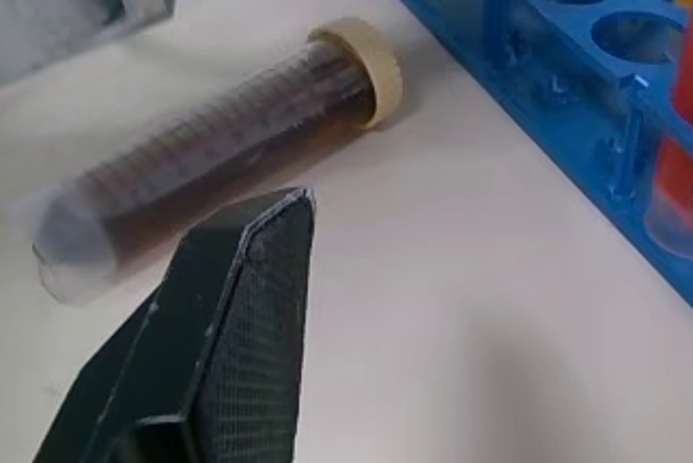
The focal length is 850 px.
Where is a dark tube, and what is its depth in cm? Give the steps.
Position in the image: (214, 151)
Endpoints: (36, 264), (390, 51)
Size in pixels = sqrt((390 - 36)**2 + (264 - 51)**2) = 413 px
Real size ~ 11.7 cm
Depth = focal length * real size / size in pixels = 850 * 11.7 / 413 = 24.1 cm
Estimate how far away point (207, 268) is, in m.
0.08
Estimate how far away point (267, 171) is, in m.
0.24
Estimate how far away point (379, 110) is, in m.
0.26
